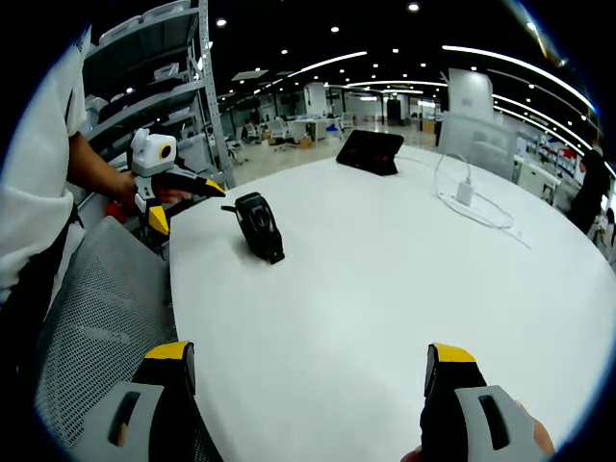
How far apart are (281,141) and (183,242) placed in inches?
172.44

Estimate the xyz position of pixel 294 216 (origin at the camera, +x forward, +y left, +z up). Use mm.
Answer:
(375, 33, 54)

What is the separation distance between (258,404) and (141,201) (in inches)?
11.46

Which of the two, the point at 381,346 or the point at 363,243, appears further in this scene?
the point at 363,243

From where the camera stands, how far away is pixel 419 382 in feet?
0.43

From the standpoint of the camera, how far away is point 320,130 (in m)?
3.69

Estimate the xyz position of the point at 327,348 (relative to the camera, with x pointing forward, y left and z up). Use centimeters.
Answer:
(17.6, -1.5, -9.8)

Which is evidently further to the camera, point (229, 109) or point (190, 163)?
point (229, 109)

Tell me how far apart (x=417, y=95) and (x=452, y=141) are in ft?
17.18

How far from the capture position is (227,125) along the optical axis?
16.044 feet

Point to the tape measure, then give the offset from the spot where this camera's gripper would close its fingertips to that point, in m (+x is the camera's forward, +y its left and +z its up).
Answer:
(258, 224), offset (0.154, 0.079, 0.091)

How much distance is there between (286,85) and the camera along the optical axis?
4.68 meters

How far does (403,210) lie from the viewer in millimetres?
350

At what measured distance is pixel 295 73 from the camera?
4344mm

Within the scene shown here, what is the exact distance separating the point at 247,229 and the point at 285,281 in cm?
10.1

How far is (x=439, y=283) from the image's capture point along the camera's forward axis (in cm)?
21.4

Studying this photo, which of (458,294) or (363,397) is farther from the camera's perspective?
(458,294)

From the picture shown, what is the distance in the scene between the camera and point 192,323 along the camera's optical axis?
0.21 m
